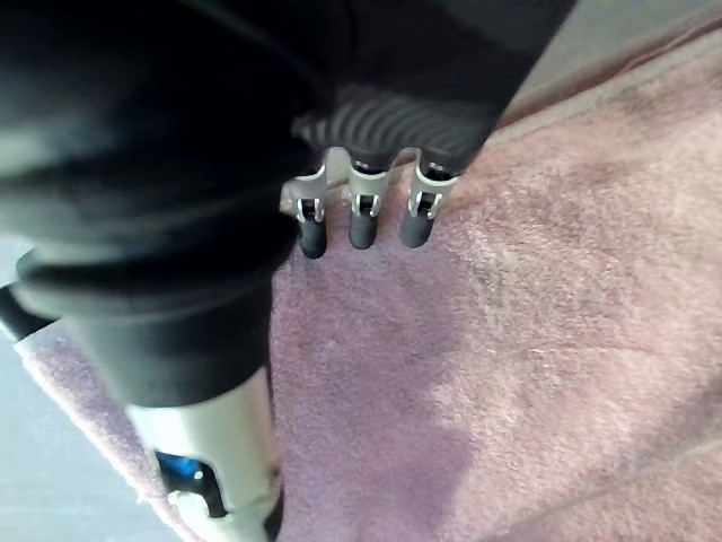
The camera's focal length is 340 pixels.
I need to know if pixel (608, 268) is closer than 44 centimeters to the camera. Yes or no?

Yes.

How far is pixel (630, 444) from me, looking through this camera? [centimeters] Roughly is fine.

21 centimeters.

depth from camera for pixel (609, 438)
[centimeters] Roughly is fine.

21 centimeters.

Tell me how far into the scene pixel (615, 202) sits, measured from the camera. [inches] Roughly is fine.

8 inches.

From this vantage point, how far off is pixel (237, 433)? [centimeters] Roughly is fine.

7 centimeters.

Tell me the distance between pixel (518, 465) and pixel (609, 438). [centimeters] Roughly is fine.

6 centimeters.

